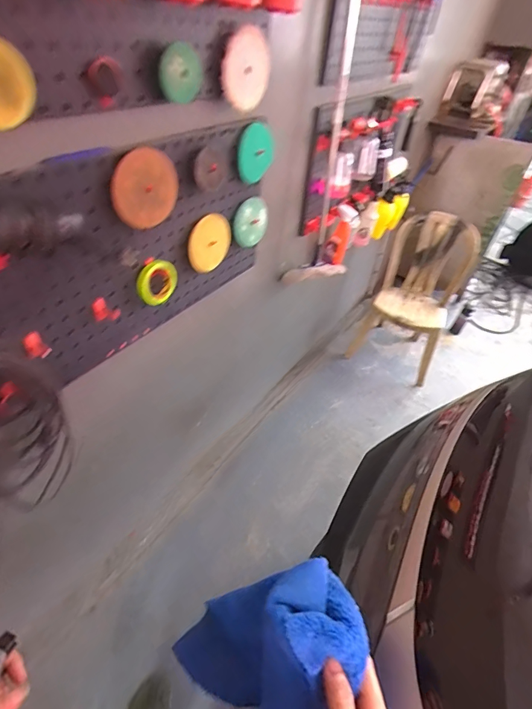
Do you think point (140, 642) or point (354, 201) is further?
point (354, 201)

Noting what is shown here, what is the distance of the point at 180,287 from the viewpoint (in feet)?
3.248

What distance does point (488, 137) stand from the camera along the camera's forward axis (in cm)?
204.0

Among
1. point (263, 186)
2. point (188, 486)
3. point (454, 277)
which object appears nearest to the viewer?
point (263, 186)

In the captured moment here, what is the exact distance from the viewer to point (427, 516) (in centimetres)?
62.0

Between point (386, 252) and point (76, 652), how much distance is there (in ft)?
7.577

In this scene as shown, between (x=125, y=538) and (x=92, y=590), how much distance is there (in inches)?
6.87

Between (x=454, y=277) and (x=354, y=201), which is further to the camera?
(x=454, y=277)

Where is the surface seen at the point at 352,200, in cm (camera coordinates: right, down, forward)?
(37.1, -66.0, 162.7)

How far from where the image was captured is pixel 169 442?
1.433 metres

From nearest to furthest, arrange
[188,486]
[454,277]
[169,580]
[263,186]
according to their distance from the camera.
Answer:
[263,186] → [169,580] → [188,486] → [454,277]

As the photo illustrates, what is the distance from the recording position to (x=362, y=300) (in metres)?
2.580

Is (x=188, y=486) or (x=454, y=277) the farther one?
(x=454, y=277)

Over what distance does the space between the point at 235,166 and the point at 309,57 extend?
44.5 cm

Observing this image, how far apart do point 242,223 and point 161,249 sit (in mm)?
283

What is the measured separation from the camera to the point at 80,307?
758mm

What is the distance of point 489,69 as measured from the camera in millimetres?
2020

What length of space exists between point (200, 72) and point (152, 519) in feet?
4.542

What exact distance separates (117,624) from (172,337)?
38.14 inches

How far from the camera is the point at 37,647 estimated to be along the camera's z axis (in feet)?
3.692

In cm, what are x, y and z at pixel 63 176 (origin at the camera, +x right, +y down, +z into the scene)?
(-32.7, -28.6, 61.2)

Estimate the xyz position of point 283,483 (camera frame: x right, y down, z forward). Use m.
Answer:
(0.073, 0.552, 1.619)

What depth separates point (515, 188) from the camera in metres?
2.135
